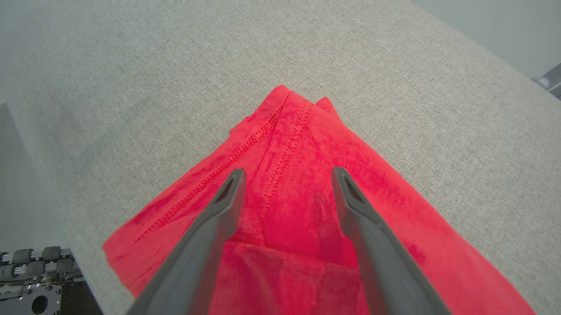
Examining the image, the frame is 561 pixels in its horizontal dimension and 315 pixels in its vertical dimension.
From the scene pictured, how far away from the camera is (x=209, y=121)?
0.186 meters

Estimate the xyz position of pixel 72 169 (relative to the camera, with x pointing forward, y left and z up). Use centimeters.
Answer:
(18.4, 18.2, -1.2)

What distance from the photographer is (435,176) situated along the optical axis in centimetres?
16.7

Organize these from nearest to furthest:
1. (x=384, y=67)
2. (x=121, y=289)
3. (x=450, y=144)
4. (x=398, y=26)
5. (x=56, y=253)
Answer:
(x=121, y=289), (x=450, y=144), (x=384, y=67), (x=398, y=26), (x=56, y=253)

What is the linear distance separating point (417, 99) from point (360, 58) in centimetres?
7.0

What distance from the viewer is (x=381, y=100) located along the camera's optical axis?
7.72 inches

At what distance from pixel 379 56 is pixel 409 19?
0.317ft

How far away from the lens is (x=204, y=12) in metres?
0.247

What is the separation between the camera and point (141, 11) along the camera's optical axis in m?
0.251

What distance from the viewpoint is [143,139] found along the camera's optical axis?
18.4 centimetres

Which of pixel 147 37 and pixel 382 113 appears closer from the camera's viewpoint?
pixel 382 113

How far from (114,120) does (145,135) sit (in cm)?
3.8

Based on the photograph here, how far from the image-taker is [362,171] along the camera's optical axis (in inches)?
5.22

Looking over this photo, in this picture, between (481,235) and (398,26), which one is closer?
(481,235)

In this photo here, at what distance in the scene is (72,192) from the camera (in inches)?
7.02

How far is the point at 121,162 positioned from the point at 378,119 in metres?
0.223

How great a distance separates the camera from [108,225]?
0.163 m

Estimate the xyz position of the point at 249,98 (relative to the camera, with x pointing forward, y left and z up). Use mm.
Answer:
(195, 27, 52)

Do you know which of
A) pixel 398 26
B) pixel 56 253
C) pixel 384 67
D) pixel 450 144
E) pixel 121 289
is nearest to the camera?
pixel 121 289

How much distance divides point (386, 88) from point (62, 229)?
1.012 feet

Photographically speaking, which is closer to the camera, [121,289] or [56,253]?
[121,289]

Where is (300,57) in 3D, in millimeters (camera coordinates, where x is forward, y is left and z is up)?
(216, -22, 99)

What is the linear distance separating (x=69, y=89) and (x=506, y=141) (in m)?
0.424
